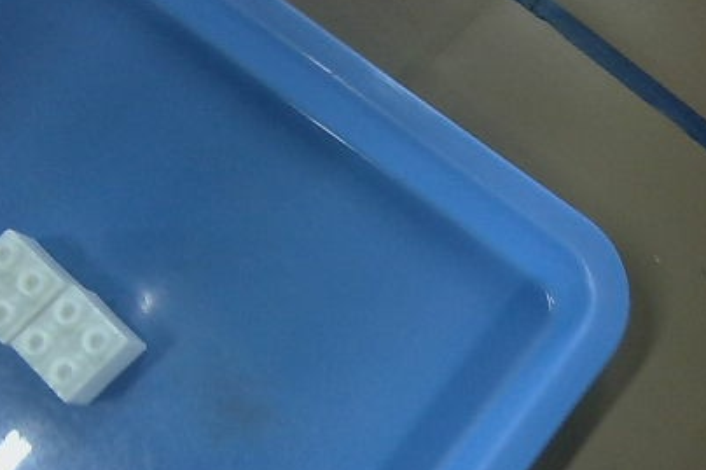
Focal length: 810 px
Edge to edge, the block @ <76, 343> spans 3.6 centimeters.
